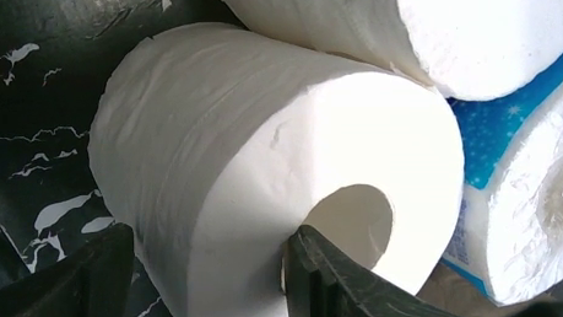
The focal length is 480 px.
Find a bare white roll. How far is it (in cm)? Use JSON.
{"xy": [226, 130], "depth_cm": 12.1}
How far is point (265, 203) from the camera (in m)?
0.124
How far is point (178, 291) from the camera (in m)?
0.128
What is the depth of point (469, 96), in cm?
14.3
